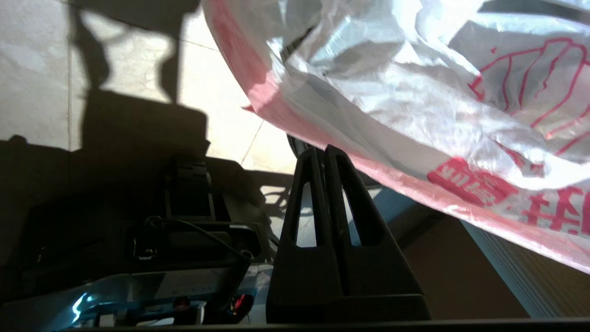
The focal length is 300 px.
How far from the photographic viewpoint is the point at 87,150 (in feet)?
1.67

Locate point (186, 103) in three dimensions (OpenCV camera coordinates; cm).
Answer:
(-18.1, -11.1, 50.2)

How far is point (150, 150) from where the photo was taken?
548 millimetres

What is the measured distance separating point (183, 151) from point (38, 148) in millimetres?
223

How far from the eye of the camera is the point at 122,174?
56.7 centimetres

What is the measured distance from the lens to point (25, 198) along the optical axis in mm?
543

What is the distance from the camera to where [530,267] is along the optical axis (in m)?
0.62

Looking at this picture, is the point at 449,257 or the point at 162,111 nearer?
the point at 162,111

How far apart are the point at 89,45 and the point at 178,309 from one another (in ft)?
1.24

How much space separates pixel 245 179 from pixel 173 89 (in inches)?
10.75

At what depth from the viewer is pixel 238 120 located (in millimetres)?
562

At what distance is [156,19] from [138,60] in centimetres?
6.6

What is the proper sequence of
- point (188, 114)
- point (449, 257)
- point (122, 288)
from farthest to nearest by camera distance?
point (449, 257) → point (188, 114) → point (122, 288)

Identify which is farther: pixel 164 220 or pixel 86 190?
pixel 86 190

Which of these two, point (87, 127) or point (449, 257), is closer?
point (87, 127)

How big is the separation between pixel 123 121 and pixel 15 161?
186 millimetres

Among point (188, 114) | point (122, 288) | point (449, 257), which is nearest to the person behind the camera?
point (122, 288)

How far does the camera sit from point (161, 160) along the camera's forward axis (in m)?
0.57

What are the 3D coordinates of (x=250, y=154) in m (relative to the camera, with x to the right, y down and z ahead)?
(-0.093, -0.033, 0.638)

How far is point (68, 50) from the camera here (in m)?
0.39

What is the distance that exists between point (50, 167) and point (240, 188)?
1.164ft

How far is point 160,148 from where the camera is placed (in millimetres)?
552

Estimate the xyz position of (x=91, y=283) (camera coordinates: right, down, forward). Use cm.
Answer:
(-24.3, 13.7, 35.6)
